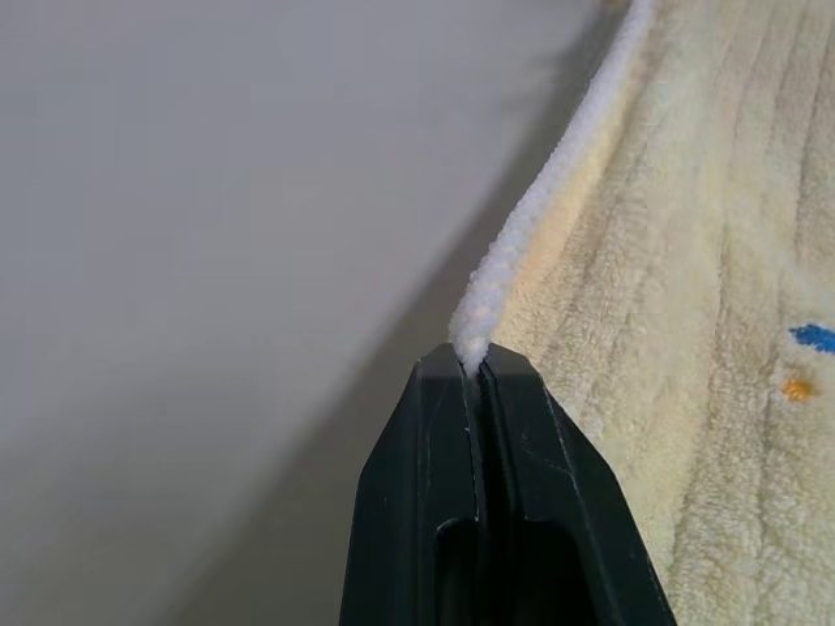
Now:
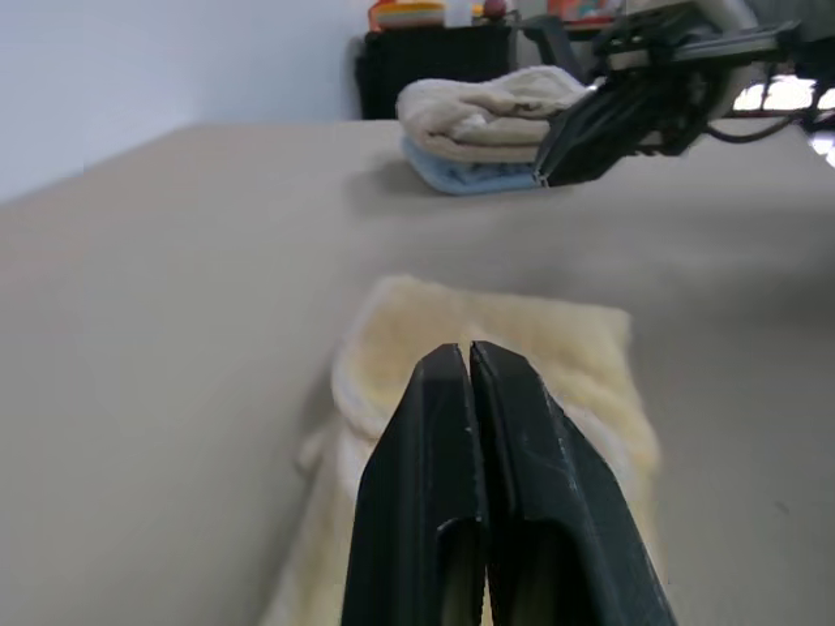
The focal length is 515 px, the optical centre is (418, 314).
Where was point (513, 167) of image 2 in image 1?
out of view
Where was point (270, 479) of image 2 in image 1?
[526, 87]
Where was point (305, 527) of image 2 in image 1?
[566, 109]
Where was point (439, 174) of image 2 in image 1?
out of view
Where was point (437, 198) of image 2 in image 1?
out of view
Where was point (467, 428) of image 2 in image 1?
on the gripper
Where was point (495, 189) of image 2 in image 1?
out of view
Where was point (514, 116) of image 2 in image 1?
out of view
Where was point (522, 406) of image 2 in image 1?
on the gripper
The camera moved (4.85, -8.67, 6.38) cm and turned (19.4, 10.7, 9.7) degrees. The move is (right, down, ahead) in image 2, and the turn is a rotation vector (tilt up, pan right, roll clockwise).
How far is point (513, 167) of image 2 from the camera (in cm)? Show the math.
Match in image 1: out of view, so can't triangulate
Estimated depth ≈ 43.8 cm
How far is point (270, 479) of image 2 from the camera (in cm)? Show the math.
Match in image 1: (526, 87)
Lens distortion: small
Corrected for the turn = (526, 87) rotated by (-19.4, -10.7, -9.7) degrees = (401, 271)
Parallax in y = 271 - 479 = -208 px
Pixels from centre = 271 - 314 = -43 px
Depth = (focal length * move down - pixels from centre * move ahead) / parallax = (515 * (-8.67) - (-43) * 6.38) / (-208) = (-4465.05 - (-274.34)) / (-208) = -4190.71 / (-208) = 20.1 cm
